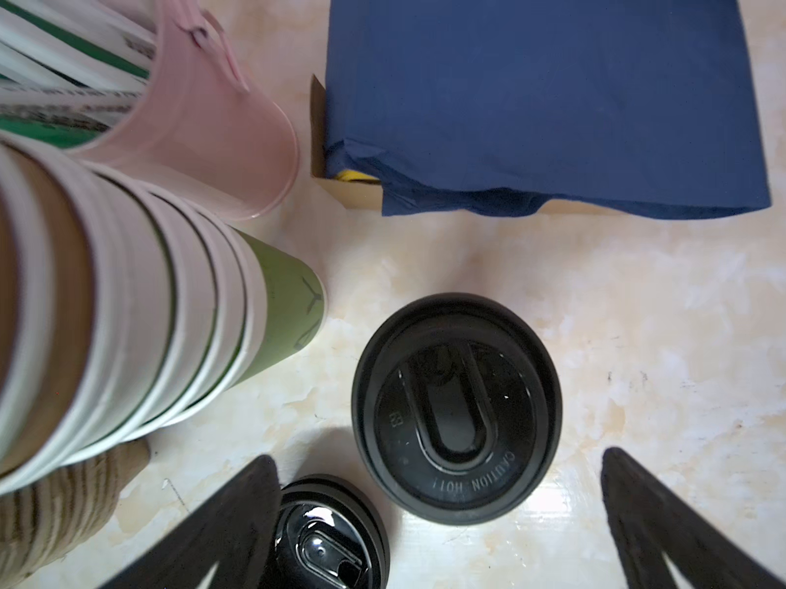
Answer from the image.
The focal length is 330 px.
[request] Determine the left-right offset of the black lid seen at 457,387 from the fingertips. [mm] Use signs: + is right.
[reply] 6
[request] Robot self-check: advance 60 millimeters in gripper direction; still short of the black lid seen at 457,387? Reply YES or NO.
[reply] NO
